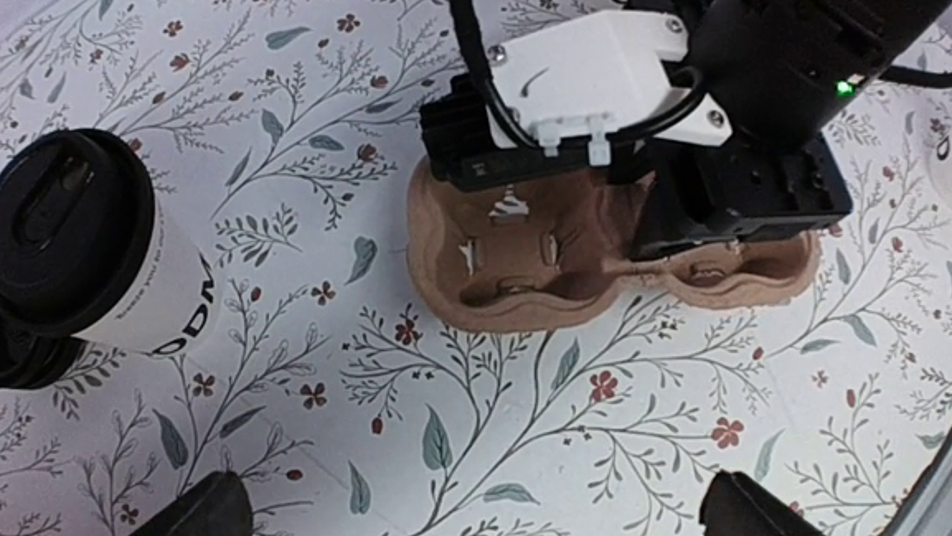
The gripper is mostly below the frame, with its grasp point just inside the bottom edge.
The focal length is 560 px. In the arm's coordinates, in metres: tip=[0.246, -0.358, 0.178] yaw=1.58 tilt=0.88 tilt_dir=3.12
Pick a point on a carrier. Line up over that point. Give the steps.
Carrier: at (612, 274)
Spot straight below the gripper: (462, 485)
Gap right in the image: about 0.069 m
Gap up in the image: about 0.095 m
Image right, in the arm's axes = (cos(yaw), sin(yaw)) = (cos(1.58), sin(1.58)) = (-0.009, 1.000)
Image up, in the arm's axes = (-sin(yaw), cos(yaw)) = (-1.000, -0.009)
Move = gap right * image right + gap up * image up = 0.069 * (-0.009, 1.000) + 0.095 * (-1.000, -0.009) = (-0.096, 0.068) m
Target = tip + move = (0.246, -0.358) + (-0.096, 0.068) = (0.150, -0.290) m
Distance to move = sqrt((-0.096)^2 + 0.068^2) = 0.118 m
Lined up before moving (within 0.02 m)? 0.118 >= 0.02, so no
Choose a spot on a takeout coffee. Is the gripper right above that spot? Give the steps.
Takeout coffee: at (109, 259)
Spot straight below the gripper: (462, 485)
Gap right in the image: about -0.131 m
Gap up in the image: about 0.070 m
Image right, in the arm's axes = (cos(yaw), sin(yaw)) = (cos(1.58), sin(1.58)) = (-0.009, 1.000)
Image up, in the arm's axes = (-sin(yaw), cos(yaw)) = (-1.000, -0.009)
Move = gap right * image right + gap up * image up = -0.131 * (-0.009, 1.000) + 0.070 * (-1.000, -0.009) = (-0.069, -0.132) m
Target = tip + move = (0.246, -0.358) + (-0.069, -0.132) = (0.177, -0.490) m
Distance to move = sqrt((-0.069)^2 + (-0.132)^2) = 0.149 m
Lined up (within 0.02 m)? 0.149 >= 0.02, so no
